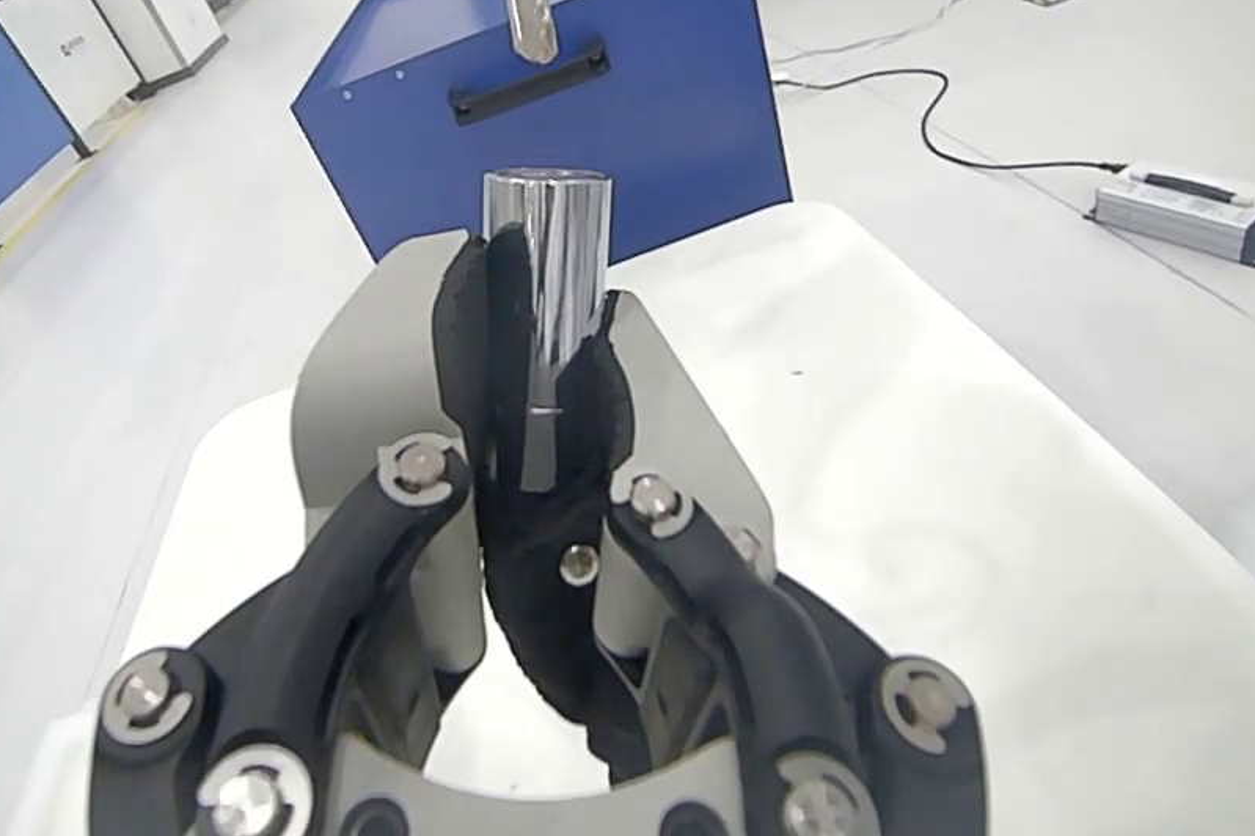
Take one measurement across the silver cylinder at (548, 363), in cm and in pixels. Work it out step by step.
Physical span ≈ 4.8 cm
Edge pixels: (548, 170), (548, 489)
Span in pixels = 489 − 170 = 319 px
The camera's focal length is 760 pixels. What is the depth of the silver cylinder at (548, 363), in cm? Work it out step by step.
Depth = focal length × physical span / span in pixels = 760 × 4.8 / 319 = 11.4 cm
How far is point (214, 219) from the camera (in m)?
3.13
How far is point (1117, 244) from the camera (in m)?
1.35
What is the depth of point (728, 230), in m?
0.66
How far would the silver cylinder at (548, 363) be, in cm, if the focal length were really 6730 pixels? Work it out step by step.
Depth = focal length × physical span / span in pixels = 6730 × 4.8 / 319 = 101.3 cm
